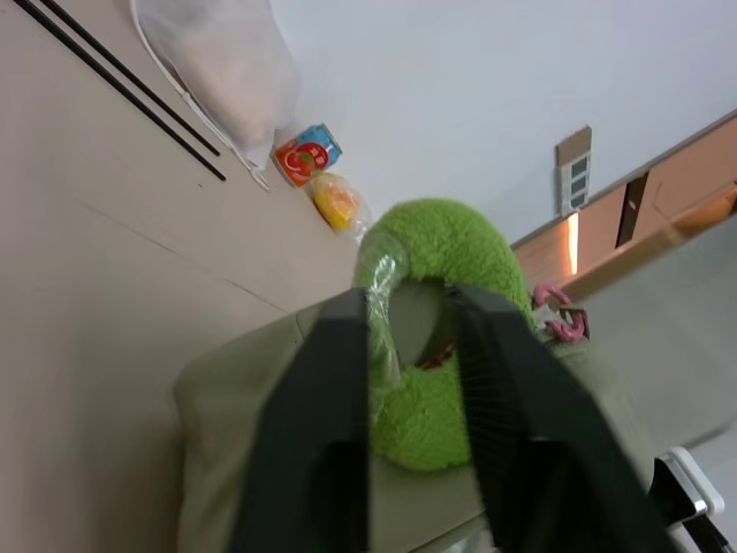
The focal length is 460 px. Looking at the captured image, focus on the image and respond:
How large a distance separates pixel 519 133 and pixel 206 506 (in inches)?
36.34

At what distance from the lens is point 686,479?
0.308m

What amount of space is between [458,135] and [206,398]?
81.3 centimetres

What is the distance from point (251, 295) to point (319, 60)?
461 mm

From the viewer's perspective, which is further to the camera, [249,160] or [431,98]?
[431,98]

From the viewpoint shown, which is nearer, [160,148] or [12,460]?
[12,460]

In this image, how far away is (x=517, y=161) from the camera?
38.46 inches

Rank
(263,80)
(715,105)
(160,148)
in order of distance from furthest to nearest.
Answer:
(715,105)
(263,80)
(160,148)

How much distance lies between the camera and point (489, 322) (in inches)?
3.12

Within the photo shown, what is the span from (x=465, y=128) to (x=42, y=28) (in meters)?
0.705

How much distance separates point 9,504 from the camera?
0.128 m

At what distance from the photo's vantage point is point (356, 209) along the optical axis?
2.432 feet

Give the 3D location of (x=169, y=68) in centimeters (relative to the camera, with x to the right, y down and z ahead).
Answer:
(-19.5, -20.5, 43.9)

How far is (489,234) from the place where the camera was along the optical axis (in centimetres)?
13.0

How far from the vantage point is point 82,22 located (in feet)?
1.078

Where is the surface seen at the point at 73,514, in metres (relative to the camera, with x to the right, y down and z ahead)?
(-0.094, 0.075, 0.141)

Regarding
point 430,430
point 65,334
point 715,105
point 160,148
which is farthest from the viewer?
point 715,105

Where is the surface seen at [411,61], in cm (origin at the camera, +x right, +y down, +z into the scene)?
(6.8, -34.5, 71.8)

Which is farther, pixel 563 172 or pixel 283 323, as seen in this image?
pixel 563 172

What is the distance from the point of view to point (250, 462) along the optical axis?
0.208ft

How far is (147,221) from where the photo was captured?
0.273 metres

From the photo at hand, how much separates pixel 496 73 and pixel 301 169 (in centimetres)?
39.9

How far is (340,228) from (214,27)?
1.158 feet
